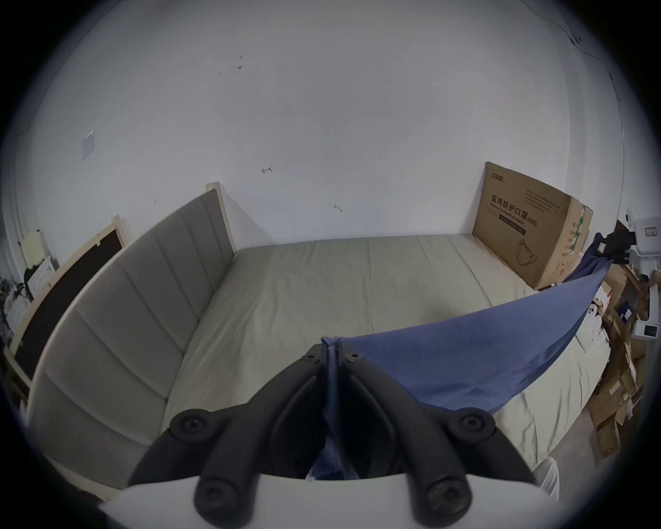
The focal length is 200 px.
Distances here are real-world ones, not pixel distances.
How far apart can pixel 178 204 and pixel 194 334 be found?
759 mm

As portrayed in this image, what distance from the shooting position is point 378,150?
0.81 meters

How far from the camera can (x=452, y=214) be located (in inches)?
39.94

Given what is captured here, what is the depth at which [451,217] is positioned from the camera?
1.02 m

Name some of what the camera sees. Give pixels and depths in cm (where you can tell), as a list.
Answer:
- bed (357, 286): 71.2 cm
- padded grey headboard (136, 304)

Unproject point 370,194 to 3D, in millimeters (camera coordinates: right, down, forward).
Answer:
(201, -354, 929)

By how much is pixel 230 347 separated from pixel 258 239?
2.126 ft

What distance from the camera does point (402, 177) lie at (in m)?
0.89

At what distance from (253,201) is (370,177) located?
58.9 cm

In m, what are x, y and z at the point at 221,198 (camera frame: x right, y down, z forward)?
(-0.548, -0.335, 0.850)

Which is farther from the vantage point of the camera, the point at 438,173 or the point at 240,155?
the point at 438,173

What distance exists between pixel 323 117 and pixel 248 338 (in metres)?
0.92

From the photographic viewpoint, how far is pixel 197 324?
563 mm

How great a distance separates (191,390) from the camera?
369 millimetres

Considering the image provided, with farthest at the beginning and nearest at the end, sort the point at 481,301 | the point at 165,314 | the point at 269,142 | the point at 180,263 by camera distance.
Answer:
the point at 269,142
the point at 481,301
the point at 180,263
the point at 165,314

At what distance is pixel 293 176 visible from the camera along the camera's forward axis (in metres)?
0.85

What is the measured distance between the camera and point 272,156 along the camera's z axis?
30.98 inches

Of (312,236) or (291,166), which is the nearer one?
(291,166)
